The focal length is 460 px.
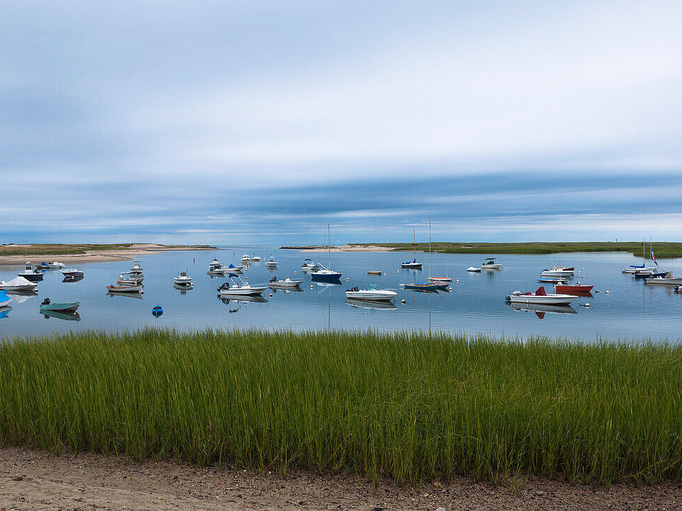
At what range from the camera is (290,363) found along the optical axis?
9487mm

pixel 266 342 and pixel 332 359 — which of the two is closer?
pixel 332 359

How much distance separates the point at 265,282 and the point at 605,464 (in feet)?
232

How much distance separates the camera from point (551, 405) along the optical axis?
269 inches

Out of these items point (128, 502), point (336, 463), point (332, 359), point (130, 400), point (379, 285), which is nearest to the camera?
point (128, 502)

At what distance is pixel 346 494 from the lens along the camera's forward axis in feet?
18.2

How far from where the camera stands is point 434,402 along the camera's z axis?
6.96m

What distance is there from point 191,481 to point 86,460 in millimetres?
1912

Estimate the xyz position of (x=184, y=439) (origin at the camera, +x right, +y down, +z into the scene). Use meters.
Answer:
(-2.21, 2.61, 6.42)

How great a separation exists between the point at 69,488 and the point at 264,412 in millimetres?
2504

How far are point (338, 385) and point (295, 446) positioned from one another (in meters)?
2.07

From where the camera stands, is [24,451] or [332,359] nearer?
[24,451]

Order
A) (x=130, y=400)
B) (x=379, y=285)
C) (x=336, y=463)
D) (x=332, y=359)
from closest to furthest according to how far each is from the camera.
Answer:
(x=336, y=463) < (x=130, y=400) < (x=332, y=359) < (x=379, y=285)

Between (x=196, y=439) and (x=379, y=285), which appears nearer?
(x=196, y=439)

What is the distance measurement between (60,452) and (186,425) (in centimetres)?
199

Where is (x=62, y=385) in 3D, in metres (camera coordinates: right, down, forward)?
(-4.97, 2.33, 8.04)

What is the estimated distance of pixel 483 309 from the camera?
141ft

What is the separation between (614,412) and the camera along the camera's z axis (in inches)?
263

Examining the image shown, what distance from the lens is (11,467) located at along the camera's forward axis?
247 inches

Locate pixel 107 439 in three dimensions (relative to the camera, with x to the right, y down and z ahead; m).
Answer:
(-3.48, 2.74, 6.73)

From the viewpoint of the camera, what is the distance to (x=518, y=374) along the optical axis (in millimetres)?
8803

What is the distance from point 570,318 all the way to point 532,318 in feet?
10.1

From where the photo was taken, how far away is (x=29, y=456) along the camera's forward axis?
6.65m
